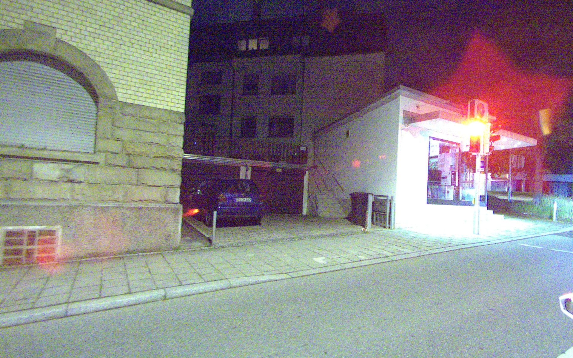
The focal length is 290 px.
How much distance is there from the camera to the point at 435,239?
7410mm

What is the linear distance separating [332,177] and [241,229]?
7.10 meters

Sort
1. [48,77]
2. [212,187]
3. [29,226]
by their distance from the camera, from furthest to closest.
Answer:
[212,187] > [48,77] > [29,226]

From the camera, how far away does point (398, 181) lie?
9256mm

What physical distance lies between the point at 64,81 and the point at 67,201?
1978 millimetres

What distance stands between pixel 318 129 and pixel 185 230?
1028 cm

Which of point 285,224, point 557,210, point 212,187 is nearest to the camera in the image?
point 212,187

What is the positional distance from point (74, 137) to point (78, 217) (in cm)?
136

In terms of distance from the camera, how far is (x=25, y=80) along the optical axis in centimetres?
483

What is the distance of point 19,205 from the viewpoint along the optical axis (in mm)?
4609

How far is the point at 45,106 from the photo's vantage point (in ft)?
16.3

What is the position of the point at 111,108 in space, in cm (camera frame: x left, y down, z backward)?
(317, -124, -525)

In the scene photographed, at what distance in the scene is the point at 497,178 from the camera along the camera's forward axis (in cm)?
4743

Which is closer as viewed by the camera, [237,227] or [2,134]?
[2,134]

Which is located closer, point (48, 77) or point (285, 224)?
point (48, 77)

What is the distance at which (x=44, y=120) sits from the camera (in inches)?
196

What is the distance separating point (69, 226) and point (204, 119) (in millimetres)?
15526

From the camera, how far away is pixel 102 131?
17.0ft

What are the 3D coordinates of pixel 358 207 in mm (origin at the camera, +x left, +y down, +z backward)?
(-2385, 869, -10088)

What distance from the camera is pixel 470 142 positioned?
8636 mm

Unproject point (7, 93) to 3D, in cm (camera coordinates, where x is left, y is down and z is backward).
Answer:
(453, -135, -473)

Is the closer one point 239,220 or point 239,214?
point 239,214

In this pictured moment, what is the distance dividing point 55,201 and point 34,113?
146 cm
